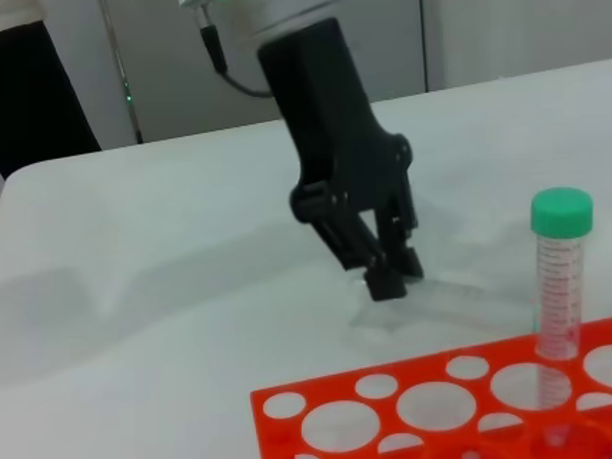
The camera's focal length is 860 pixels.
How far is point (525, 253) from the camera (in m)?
0.54
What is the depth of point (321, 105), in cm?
43.1
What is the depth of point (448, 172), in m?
0.65
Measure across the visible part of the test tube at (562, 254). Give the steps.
Actual size ≈ 6.5 cm
Endpoints: (562, 188), (562, 359)
Apparent size = 359 - 188 = 171 px
